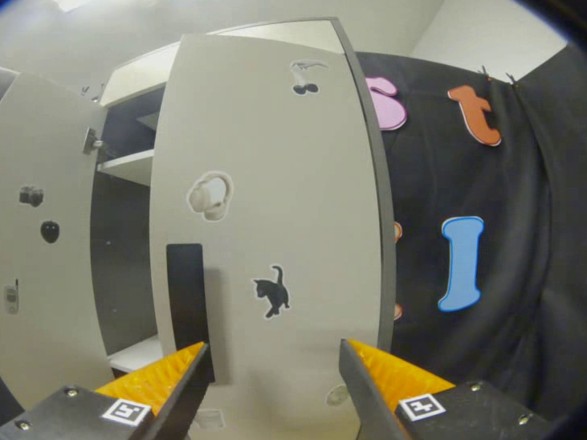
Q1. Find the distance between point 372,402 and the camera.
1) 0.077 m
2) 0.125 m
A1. 1

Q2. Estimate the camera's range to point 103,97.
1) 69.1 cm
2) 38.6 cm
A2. 2

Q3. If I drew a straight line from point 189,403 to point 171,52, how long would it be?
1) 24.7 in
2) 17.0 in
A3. 1

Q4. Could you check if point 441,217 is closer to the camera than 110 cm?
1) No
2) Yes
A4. 2

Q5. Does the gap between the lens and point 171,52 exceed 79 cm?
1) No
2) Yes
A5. 1

